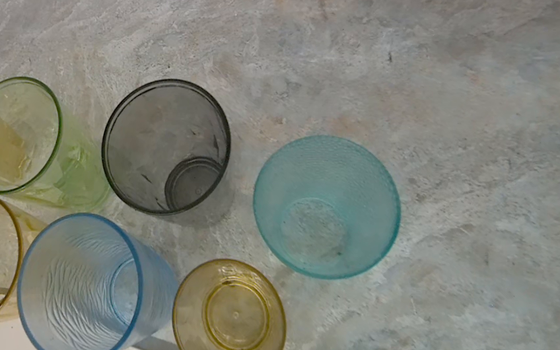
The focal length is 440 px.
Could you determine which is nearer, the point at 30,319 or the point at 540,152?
the point at 30,319

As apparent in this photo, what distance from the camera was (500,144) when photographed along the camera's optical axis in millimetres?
423

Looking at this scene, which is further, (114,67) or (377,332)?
(114,67)

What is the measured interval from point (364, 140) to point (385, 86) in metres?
0.051

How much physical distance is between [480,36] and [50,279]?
399 millimetres

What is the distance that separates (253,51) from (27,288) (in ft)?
0.963

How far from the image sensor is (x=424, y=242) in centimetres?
40.3

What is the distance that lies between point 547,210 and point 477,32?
0.470 ft

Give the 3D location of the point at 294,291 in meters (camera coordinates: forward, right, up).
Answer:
(0.394, 0.006, -0.087)

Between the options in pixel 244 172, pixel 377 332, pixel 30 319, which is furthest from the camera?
pixel 244 172

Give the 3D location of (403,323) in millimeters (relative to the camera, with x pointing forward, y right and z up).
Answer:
(390, 83, -101)

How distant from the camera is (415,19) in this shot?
45.1cm

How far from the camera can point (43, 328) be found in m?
0.263

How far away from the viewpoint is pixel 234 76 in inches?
17.27

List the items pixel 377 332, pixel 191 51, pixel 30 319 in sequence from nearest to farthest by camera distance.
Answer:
pixel 30 319, pixel 377 332, pixel 191 51

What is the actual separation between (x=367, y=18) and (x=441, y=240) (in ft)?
0.626

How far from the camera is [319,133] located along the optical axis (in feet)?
1.397

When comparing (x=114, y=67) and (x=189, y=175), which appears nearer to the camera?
(x=189, y=175)

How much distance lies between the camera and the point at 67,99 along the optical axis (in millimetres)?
432

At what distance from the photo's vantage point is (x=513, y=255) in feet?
1.321

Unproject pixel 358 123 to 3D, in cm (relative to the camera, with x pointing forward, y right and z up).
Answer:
(42.7, 6.1, 4.4)

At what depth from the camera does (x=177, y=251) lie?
399 mm

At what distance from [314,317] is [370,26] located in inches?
9.75
